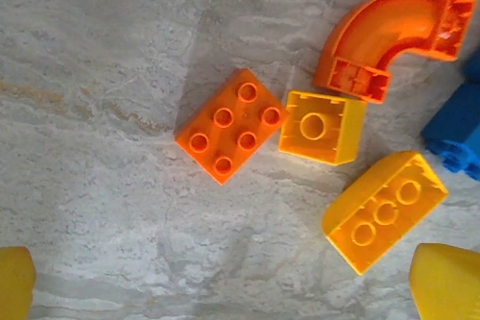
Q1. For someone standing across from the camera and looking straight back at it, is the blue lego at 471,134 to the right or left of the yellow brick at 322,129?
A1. Left.

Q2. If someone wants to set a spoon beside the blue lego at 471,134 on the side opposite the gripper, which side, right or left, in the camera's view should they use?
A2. Right.

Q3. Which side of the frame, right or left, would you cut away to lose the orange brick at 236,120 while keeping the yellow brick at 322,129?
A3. Left.

